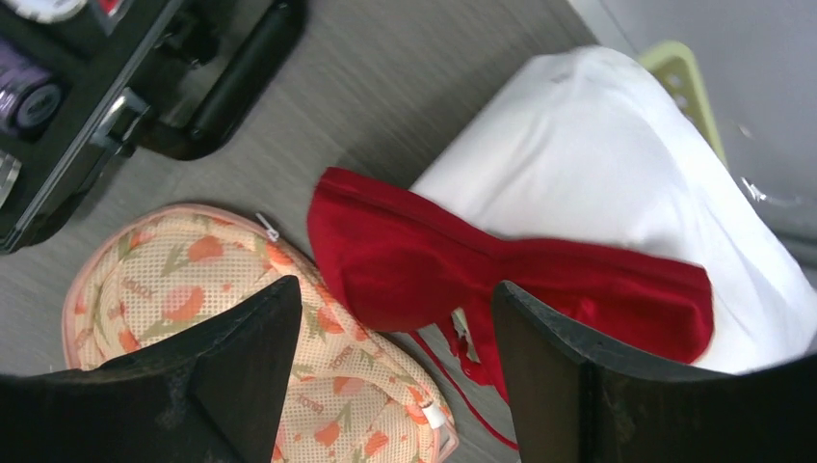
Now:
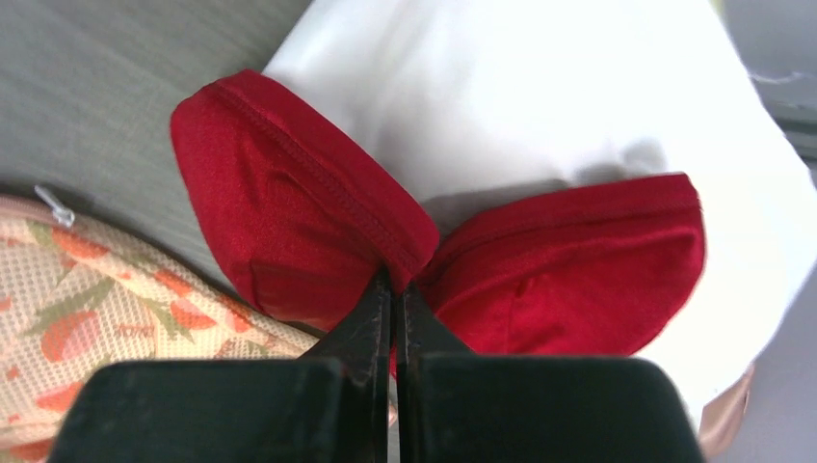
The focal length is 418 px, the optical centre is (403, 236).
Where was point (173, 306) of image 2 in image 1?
[320, 311]
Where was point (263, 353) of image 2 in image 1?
[370, 362]
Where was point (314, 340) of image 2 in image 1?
[409, 358]
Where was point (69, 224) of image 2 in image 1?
[274, 239]
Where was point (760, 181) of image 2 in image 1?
[764, 267]
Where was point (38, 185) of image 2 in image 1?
[258, 213]
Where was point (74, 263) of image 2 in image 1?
[270, 267]
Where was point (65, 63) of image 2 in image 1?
[298, 139]
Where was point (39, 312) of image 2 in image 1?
[242, 297]
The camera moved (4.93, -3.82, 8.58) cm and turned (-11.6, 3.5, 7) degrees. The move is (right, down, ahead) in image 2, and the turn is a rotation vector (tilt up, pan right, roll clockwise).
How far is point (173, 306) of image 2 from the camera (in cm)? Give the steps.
In image 1: (320, 311)
Lens distortion: small
Without the rotation = (320, 311) rotated by (11.6, -3.5, -7) degrees = (299, 237)
Disparity in x = 299 - 173 = 126 px
Pixels from centre = 299 - 403 = -104 px
Depth = (focal length × move right - pixels from centre × move ahead) / disparity = (418 × 4.93 - (-104) × 8.58) / 126 = (2060.74 - (-892.32)) / 126 = 2953.06 / 126 = 23.4 cm
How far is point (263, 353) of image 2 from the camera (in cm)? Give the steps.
In image 1: (370, 362)
Lens distortion: small
Without the rotation = (370, 362) rotated by (11.6, -3.5, -7) degrees = (356, 279)
Disparity in x = 356 - 263 = 93 px
Pixels from centre = 356 - 403 = -47 px
Depth = (focal length × move right - pixels from centre × move ahead) / disparity = (418 × 4.93 - (-47) × 8.58) / 93 = (2060.74 - (-403.26)) / 93 = 2464 / 93 = 26.5 cm
